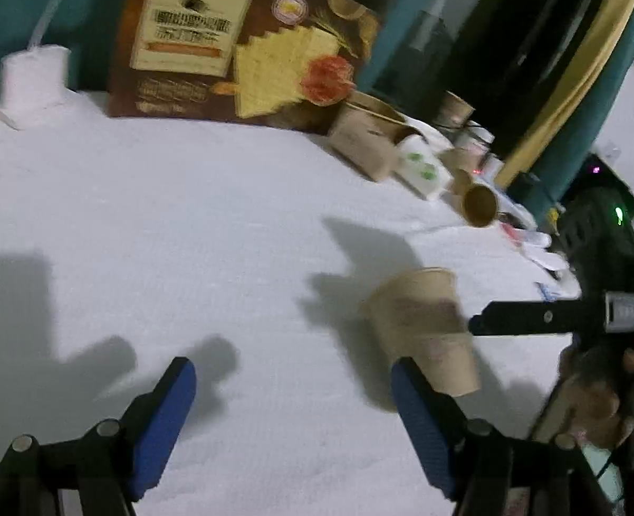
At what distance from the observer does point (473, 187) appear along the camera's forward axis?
0.480 m

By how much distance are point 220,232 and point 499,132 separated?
1177 millimetres

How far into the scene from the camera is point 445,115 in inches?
26.21

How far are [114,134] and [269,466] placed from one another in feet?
1.129

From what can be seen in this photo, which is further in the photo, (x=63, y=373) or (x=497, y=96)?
(x=497, y=96)

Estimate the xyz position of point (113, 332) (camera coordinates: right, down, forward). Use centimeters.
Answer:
(-11.7, 4.2, 15.7)

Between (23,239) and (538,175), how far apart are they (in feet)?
4.477

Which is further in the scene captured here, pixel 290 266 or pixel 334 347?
pixel 290 266

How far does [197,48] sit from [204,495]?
407mm

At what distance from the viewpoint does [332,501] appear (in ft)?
0.472

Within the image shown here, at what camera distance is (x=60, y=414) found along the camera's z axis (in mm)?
111

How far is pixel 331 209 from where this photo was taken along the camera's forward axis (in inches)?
13.50

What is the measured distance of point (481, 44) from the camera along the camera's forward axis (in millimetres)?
964

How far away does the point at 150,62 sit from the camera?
0.282 meters

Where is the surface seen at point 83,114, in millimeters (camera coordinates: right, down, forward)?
(-277, -181, 290)

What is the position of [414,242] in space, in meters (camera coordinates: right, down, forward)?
(0.115, -0.019, 0.371)

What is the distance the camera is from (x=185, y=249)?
8.82 inches

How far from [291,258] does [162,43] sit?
0.921 feet

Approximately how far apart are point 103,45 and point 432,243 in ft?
1.753

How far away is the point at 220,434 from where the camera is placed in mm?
148

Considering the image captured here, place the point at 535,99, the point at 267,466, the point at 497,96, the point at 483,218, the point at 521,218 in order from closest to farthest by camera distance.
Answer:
the point at 267,466 < the point at 483,218 < the point at 521,218 < the point at 535,99 < the point at 497,96

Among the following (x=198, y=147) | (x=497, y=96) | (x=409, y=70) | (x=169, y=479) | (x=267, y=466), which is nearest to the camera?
(x=169, y=479)

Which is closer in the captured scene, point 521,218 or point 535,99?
point 521,218
